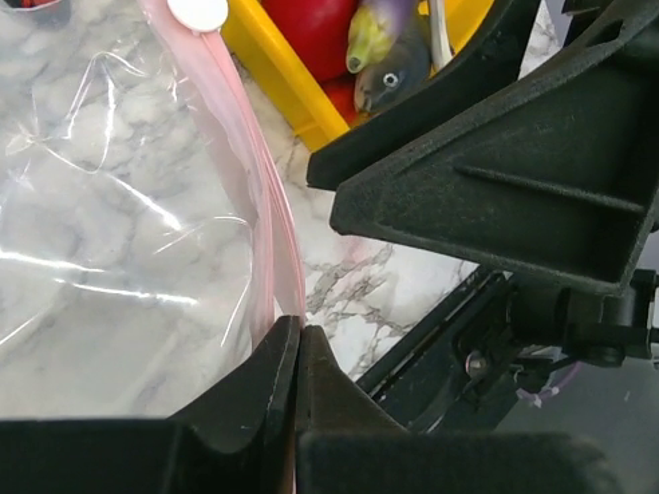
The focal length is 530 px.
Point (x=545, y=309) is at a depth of 0.513 m.
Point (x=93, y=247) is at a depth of 0.320 m.
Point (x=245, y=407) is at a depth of 0.083 m.
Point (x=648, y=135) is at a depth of 0.137 m.
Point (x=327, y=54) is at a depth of 0.363 m.
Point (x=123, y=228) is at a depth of 0.332 m.
